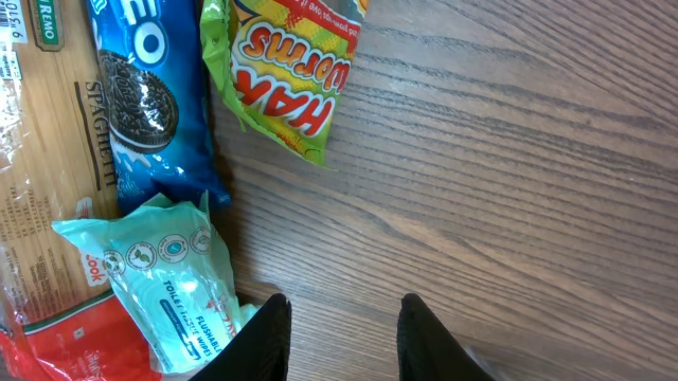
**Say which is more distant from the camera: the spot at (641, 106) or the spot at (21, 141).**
I'd go with the spot at (641, 106).

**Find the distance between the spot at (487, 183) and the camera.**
It's roughly 0.225 m from the lens.

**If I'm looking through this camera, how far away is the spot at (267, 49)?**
0.134 m from the camera.

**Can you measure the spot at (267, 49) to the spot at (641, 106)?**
Estimated: 0.235 m.

